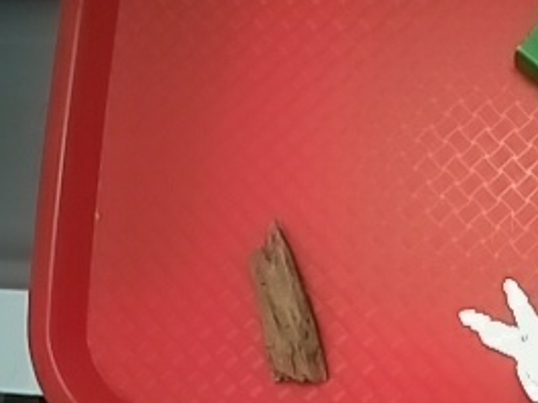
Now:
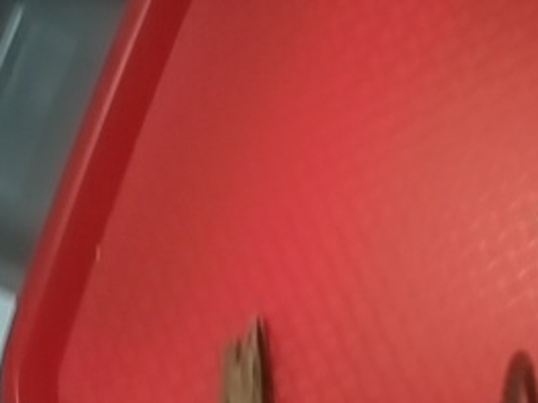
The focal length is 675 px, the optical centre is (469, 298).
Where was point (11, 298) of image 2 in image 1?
[16, 288]
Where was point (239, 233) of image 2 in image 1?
[232, 154]
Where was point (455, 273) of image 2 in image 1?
[444, 132]
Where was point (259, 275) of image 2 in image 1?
[263, 187]
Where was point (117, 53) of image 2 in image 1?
[71, 23]
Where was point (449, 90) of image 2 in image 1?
out of view
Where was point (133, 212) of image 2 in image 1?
[122, 167]
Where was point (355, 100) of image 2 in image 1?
[309, 9]
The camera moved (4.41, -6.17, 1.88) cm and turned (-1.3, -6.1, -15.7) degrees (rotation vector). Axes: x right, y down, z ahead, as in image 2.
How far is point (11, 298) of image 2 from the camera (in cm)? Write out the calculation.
Same point in image 1: (16, 288)
Lens distortion: too large to triangulate
Depth ≈ 29.1 cm
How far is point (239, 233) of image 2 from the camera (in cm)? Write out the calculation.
Same point in image 1: (232, 154)
Lens distortion: small
Without the rotation = (232, 154) rotated by (1.3, 6.1, 15.7) degrees = (356, 94)
Shift in y = 94 − 233 = -139 px
Pixels from centre = 94 − 298 = -204 px
Depth = (focal length × move down − pixels from centre × move ahead) ÷ shift = (675 × (-6.17) − (-204) × 1.88) ÷ (-139) = (-4164.75 − (-383.52)) ÷ (-139) = -3781.23 ÷ (-139) = 27.2 cm
